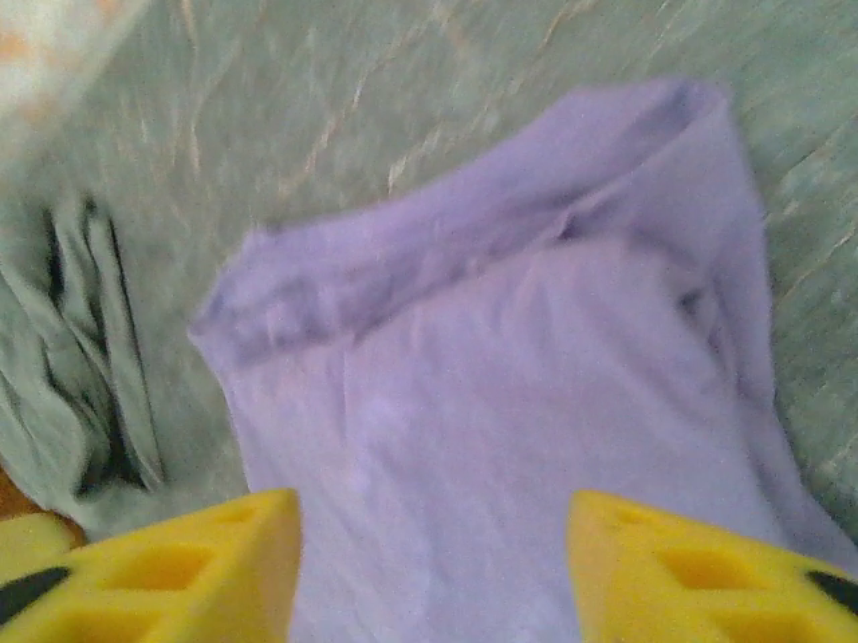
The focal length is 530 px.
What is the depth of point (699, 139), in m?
0.154
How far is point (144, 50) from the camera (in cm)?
29.3
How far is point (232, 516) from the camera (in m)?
0.078
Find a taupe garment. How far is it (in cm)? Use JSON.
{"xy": [81, 363], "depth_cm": 37.3}
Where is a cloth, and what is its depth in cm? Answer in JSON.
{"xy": [496, 403], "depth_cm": 17.5}
